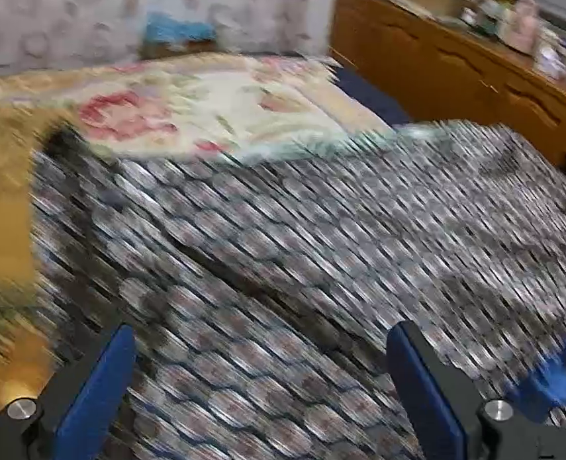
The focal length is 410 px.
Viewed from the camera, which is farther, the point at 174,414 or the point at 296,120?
the point at 296,120

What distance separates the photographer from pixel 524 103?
4.048 feet

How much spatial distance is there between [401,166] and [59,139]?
0.983ft

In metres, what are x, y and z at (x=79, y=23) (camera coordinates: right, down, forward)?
(-0.908, -0.938, 1.521)

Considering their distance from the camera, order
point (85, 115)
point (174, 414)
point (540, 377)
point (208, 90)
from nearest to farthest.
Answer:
point (174, 414), point (540, 377), point (85, 115), point (208, 90)

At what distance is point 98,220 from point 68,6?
1.782 meters

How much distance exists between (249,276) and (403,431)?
12.8cm

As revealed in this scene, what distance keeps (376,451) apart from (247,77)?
1.221m

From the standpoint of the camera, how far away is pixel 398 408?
19.8 centimetres

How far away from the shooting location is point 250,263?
0.839 ft

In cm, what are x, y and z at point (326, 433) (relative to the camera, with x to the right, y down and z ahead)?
(2.2, 9.9, 18.3)

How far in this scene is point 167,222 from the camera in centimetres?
26.3

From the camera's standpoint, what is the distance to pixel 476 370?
21.9cm

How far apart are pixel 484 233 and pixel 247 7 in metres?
1.880

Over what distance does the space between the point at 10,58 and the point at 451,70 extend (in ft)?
6.333

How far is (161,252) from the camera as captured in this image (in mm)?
243

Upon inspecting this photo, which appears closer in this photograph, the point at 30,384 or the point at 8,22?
the point at 30,384

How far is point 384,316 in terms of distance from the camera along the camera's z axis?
0.796ft

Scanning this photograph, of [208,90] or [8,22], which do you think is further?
[8,22]

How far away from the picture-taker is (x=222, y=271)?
24.7 centimetres

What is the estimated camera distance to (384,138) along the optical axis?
16.50 inches

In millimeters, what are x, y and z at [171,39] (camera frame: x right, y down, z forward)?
(-487, -850, 1641)

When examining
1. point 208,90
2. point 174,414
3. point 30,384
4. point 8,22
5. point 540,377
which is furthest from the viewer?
point 8,22
